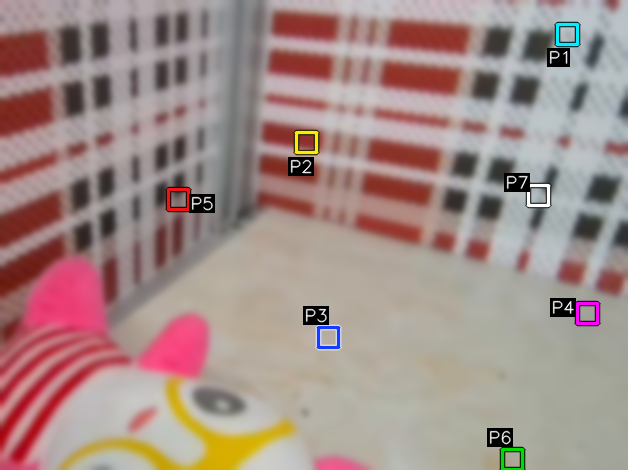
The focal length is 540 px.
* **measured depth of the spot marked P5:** 54.2 cm
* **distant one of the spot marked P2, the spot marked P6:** the spot marked P2
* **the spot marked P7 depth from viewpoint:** 55.8 cm
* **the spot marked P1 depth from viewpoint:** 50.6 cm
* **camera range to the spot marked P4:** 47.9 cm
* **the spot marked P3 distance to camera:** 39.4 cm
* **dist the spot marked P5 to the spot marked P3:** 23.1 cm
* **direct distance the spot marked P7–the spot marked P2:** 22.0 cm
